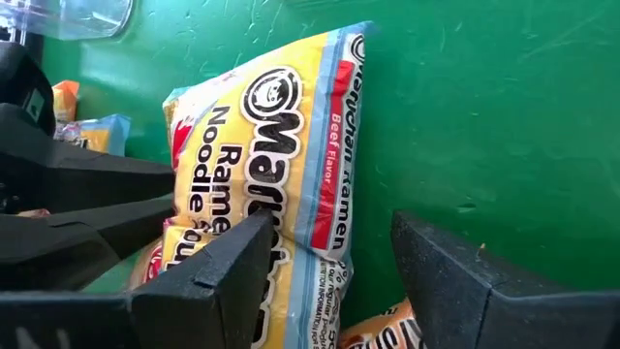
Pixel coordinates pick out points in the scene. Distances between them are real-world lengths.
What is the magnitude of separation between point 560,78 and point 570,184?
1.24 inches

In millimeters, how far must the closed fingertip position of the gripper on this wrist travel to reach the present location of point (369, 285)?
33

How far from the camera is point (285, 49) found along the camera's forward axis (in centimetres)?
12.0

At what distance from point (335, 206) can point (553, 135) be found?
6.9cm

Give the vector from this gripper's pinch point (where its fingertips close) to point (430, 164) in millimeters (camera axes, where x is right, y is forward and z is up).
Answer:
(34, 5, 22)

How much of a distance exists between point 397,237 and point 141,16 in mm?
280

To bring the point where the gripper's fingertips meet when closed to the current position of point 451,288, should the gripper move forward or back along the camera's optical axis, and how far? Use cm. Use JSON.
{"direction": "back", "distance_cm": 3.6}

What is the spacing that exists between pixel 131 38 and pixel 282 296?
0.275 m

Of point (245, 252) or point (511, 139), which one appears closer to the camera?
point (245, 252)

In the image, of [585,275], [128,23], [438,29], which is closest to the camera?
[585,275]

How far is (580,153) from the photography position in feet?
0.292

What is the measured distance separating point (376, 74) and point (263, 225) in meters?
0.079

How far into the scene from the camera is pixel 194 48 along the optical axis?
0.698 ft

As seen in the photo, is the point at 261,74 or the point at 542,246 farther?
the point at 261,74

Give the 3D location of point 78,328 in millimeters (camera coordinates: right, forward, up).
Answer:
(-26, 35, -17)

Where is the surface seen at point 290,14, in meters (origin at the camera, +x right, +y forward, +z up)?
(-0.010, 0.162, 0.082)

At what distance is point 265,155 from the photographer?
10.8cm

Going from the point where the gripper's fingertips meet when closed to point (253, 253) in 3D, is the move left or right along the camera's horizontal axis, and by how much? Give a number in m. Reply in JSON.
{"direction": "left", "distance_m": 0.024}

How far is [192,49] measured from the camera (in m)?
0.214

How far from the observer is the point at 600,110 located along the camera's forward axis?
8.7 centimetres

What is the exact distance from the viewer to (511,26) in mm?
101

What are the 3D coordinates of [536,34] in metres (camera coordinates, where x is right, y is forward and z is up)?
(0.071, 0.097, 0.043)

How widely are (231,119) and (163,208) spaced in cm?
6.0

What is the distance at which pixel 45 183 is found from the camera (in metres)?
0.138

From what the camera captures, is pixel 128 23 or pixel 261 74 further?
pixel 128 23

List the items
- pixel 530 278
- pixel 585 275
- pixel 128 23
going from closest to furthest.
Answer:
1. pixel 530 278
2. pixel 585 275
3. pixel 128 23

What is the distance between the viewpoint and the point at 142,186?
156 mm
